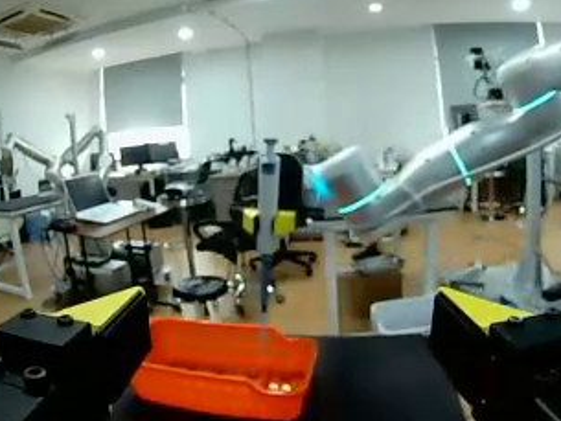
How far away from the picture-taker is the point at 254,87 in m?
5.29

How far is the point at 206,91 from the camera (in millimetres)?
5493

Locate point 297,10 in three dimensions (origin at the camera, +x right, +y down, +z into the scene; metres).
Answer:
(0.183, -2.224, 3.947)

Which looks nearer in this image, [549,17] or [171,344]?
[171,344]

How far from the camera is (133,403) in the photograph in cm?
54.4

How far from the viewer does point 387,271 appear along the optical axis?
7.504 ft

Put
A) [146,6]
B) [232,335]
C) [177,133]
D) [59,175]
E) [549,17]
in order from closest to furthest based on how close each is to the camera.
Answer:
1. [232,335]
2. [59,175]
3. [146,6]
4. [549,17]
5. [177,133]

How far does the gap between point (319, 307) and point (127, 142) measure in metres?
4.64

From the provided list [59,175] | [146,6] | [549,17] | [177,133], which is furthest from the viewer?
[177,133]

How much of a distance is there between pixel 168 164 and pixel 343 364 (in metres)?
5.38

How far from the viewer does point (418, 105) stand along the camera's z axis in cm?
487.4

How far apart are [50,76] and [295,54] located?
3.78m

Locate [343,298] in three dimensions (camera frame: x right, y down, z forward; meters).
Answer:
(0.386, 0.560, 2.391)

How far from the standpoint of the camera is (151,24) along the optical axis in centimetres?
387.5

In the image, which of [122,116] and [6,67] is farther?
[122,116]

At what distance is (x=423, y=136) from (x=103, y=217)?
4.22m

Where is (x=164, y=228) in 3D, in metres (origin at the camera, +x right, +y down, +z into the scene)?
(-1.461, 0.259, 4.813)

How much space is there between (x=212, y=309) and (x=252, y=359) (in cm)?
202.7

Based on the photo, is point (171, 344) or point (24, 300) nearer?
point (171, 344)

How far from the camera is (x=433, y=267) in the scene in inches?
73.52

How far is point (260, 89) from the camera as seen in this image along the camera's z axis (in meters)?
5.29

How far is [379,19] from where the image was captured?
4385mm

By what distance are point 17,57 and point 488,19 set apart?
650.7 cm
